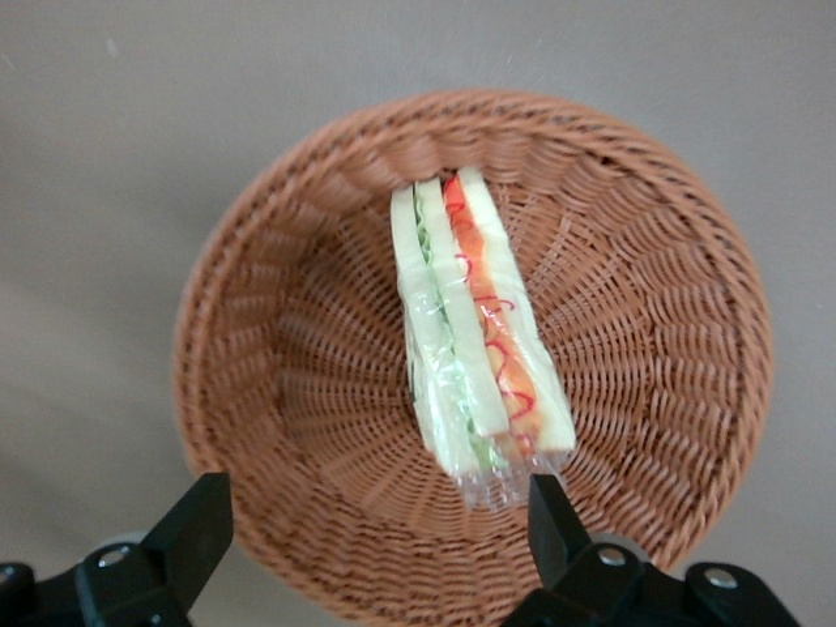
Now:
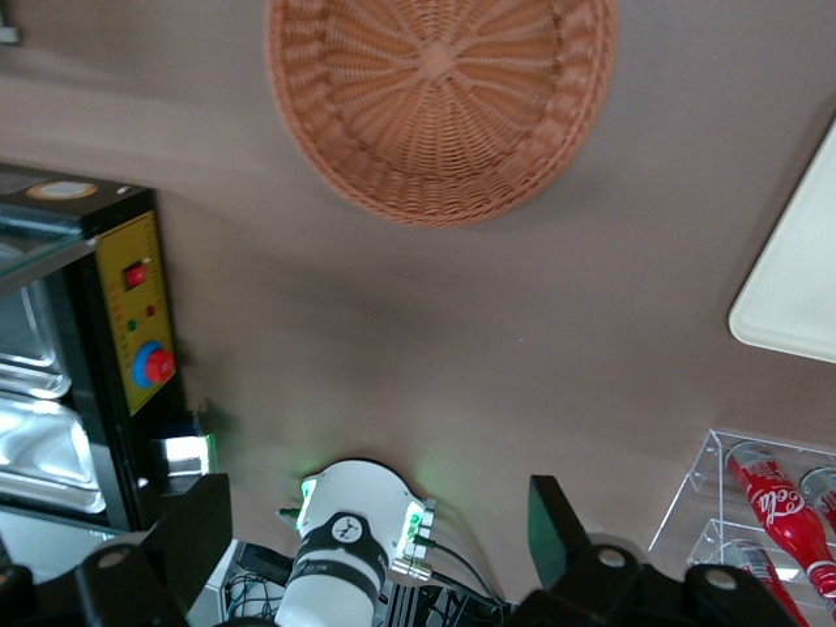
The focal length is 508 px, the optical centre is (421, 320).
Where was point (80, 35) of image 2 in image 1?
out of view
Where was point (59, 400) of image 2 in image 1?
out of view
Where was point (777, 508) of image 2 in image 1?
out of view
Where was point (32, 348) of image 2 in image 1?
out of view
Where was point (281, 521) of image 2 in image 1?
out of view
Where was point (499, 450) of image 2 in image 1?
out of view
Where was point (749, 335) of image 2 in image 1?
out of view
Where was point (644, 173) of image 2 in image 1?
hidden
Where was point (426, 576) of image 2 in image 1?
out of view
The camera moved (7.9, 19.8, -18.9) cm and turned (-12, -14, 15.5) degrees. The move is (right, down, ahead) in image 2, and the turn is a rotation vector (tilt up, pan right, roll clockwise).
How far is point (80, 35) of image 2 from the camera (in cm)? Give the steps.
Match in image 1: out of view, so can't triangulate
Depth ≈ 51.8 cm
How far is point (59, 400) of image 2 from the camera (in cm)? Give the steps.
Match in image 1: out of view, so can't triangulate
Depth ≈ 61.4 cm
